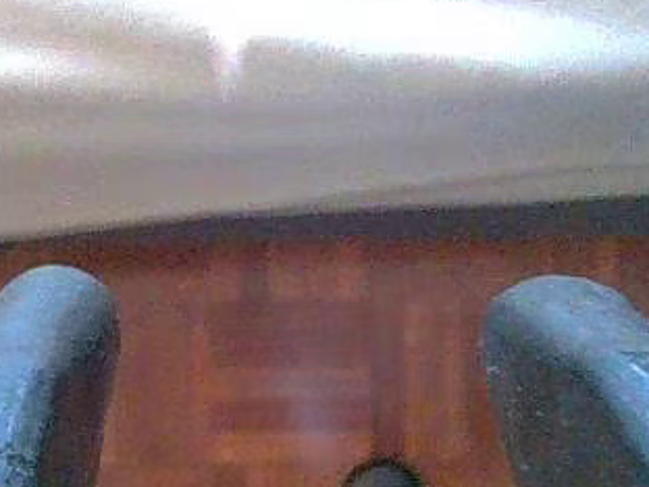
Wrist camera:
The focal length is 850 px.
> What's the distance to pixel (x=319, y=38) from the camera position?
24.5 centimetres
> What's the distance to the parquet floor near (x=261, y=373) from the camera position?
64.3 centimetres
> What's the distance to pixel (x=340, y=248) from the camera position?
64.7 centimetres
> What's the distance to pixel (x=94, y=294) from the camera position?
9.4 centimetres
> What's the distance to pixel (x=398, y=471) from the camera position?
63.7 centimetres
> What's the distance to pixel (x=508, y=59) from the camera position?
25.4 centimetres
